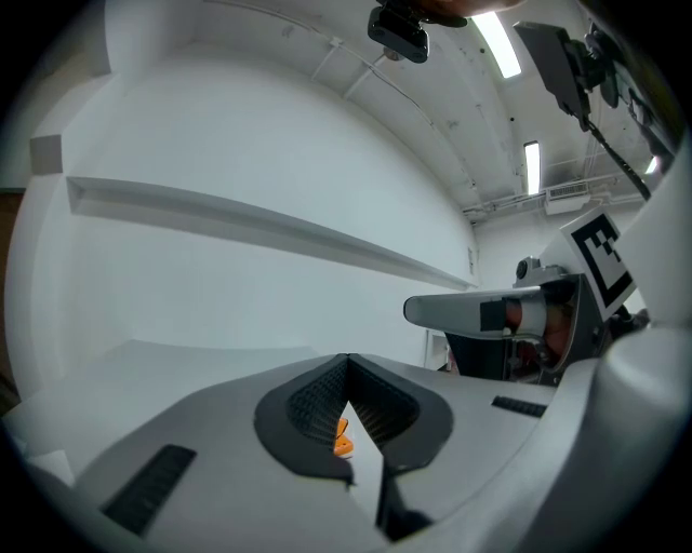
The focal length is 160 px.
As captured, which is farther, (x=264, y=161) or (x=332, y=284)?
(x=332, y=284)

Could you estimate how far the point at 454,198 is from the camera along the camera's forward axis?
272.4 centimetres

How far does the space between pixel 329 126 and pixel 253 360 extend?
1.695 m

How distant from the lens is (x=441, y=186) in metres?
2.392

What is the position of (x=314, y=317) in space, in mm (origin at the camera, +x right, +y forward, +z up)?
(-215, 1036, -272)

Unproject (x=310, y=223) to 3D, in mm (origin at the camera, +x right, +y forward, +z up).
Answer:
(-212, 917, 309)

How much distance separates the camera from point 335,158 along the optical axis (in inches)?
41.86

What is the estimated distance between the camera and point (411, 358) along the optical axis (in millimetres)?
1647

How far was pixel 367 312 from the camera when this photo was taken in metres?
1.307

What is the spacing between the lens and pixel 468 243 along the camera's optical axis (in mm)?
2946

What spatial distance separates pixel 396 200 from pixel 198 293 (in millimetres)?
1693

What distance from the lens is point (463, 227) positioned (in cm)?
284.1

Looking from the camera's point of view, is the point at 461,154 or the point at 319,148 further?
the point at 461,154

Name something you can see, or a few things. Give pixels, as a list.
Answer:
- orange pack [342,437]

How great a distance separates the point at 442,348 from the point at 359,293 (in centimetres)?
176.9

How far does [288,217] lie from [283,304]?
504 mm

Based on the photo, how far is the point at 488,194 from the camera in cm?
252.5

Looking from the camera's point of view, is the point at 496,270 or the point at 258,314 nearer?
the point at 258,314
